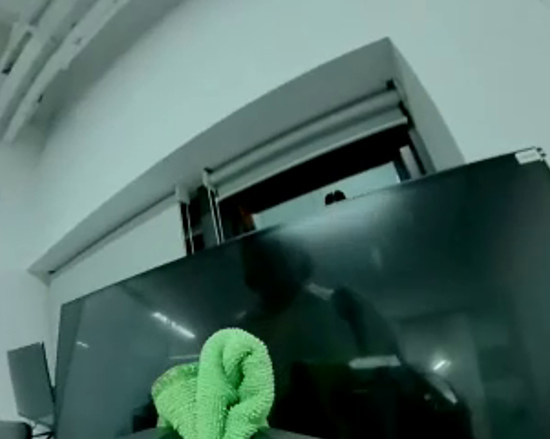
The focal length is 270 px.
The scene depth at pixel (211, 242) is 105.0 cm.
Looking through the camera, pixel (167, 119) is about 100.5 cm away.
Along the optical axis, pixel (117, 55) is offset behind pixel (81, 191) by 29.2 cm.
